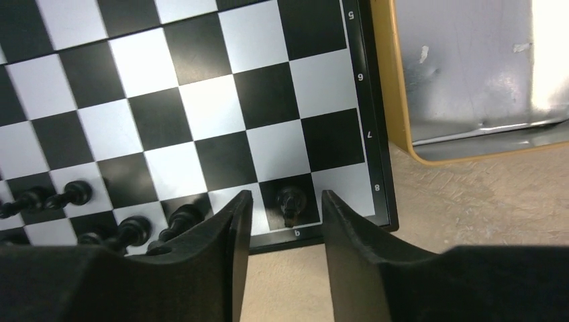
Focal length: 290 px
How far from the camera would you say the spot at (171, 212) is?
18.0 cm
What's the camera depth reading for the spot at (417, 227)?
19.2 cm
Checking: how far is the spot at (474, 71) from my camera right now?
16.5 cm
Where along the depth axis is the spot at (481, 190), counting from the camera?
18.4 cm
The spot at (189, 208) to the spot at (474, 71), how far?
18.5 cm
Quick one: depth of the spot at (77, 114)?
16.8 cm
